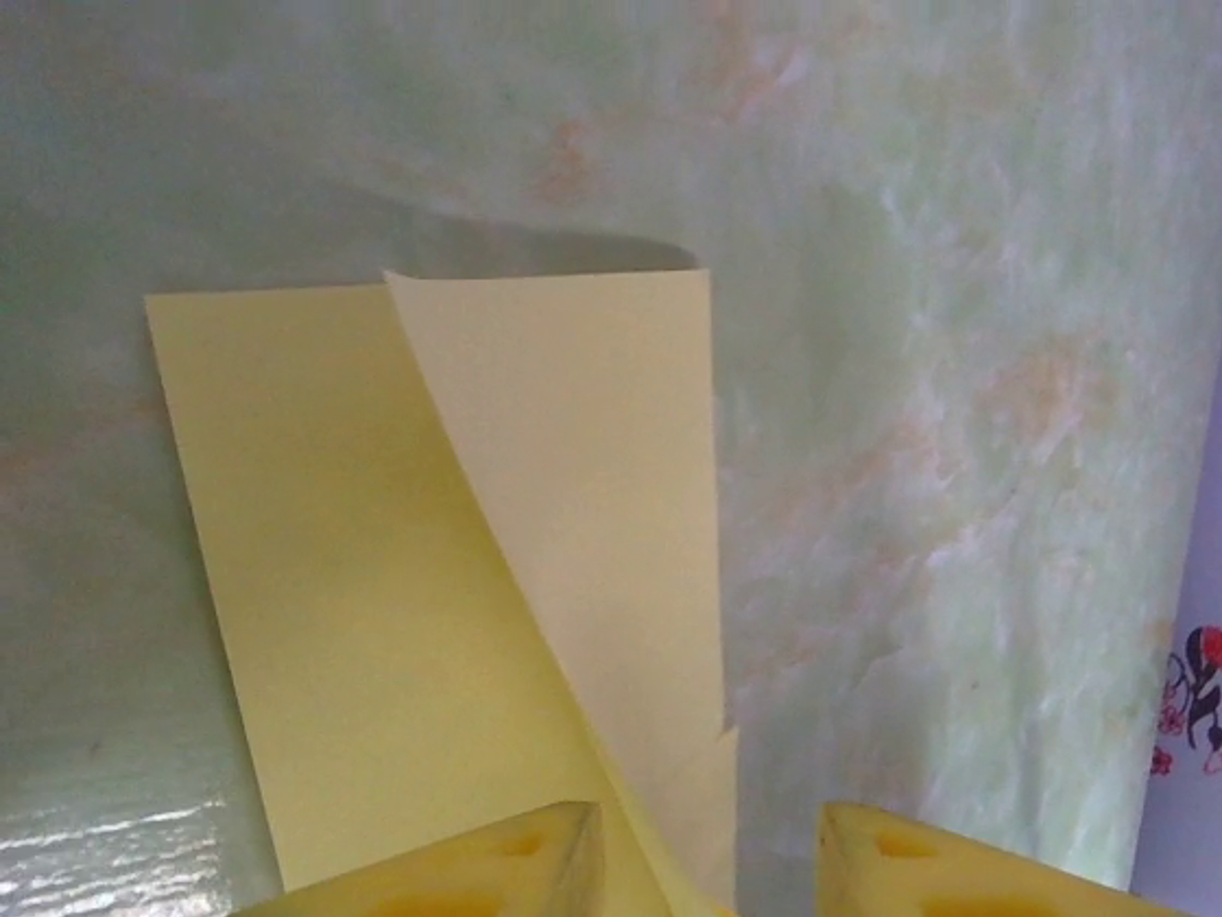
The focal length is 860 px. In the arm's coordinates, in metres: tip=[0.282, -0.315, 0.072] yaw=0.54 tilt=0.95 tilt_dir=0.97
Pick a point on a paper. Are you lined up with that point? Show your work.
Paper: pixel (409, 710)
Where the gripper would land if it went straight down: (411, 673)
Error right in the image ≈ 0.000 m
Error up in the image ≈ -0.006 m
Image right, in the arm's axes = (cos(yaw), sin(yaw)) = (cos(0.54), sin(0.54)) = (0.858, 0.514)
Image up, in the arm's axes = (-sin(yaw), cos(yaw)) = (-0.514, 0.858)
Move = error right · image right + error up · image up = 0.000 · (0.858, 0.514) + (-0.006) · (-0.514, 0.858) = (0.003, -0.005) m
New position = tip + move = (0.282, -0.315) + (0.003, -0.005) = (0.285, -0.320) m
Length of the move = √(0.003² + (-0.005)²) = 0.006 m
Lined up (within 0.02 m)? 0.006 < 0.02, so yes
